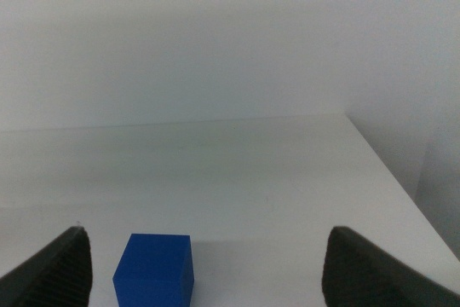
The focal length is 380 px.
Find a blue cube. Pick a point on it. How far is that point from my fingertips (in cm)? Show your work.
Where the fingertips would meet: pixel (205, 259), depth: about 11.9 cm
Blue cube: pixel (154, 280), depth: about 27.5 cm
Forward = object depth - fingertip depth = 27.5 - 11.9 = 15.6 cm
Right of the fingertips: about -2.7 cm
Down from the fingertips: about 5.7 cm
Distance = sqrt(forward^2 + right^2 + down^2) = sqrt(15.6^2 + (-2.7)^2 + 5.7^2) = 16.8 cm
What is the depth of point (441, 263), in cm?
32.7
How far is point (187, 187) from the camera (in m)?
0.47
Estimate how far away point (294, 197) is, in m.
0.43
